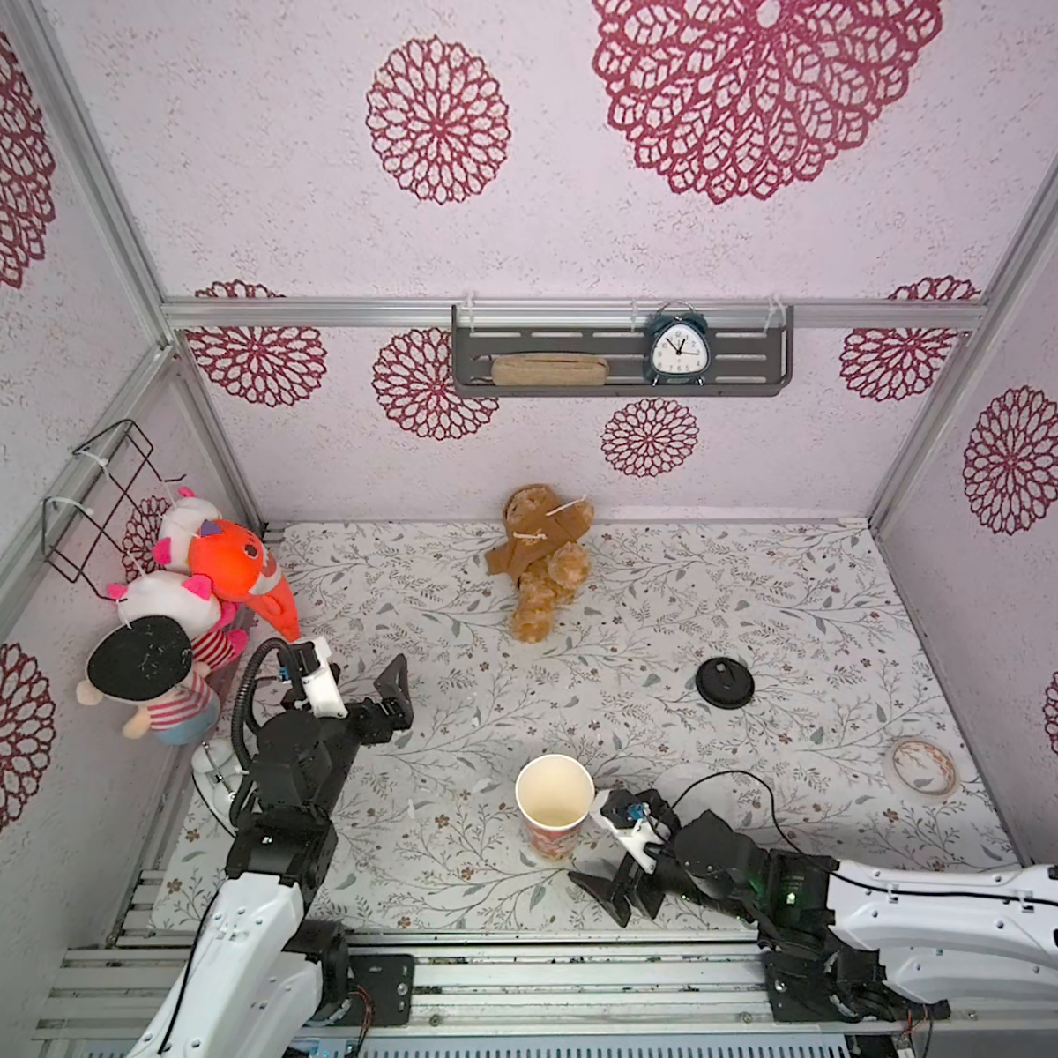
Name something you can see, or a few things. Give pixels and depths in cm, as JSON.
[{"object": "black cup lid", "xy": [724, 682], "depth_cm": 100.7}, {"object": "brown teddy bear plush", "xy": [542, 546], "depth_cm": 109.1}, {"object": "black wire basket", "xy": [85, 530], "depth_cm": 76.8}, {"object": "black-haired doll plush", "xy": [152, 663], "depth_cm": 78.4}, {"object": "teal alarm clock", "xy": [679, 350], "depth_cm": 91.6}, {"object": "pink white pig plush", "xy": [169, 590], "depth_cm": 85.8}]
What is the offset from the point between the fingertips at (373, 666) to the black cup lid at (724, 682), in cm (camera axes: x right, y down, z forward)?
48.8, 4.9, 20.1
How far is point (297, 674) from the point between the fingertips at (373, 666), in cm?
15.3
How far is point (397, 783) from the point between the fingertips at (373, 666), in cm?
20.9
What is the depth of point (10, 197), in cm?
69.7
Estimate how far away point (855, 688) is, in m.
1.02
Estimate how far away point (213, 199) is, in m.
0.84
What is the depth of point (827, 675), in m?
1.03
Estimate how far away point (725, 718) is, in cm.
98.2
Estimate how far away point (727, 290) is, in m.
0.94
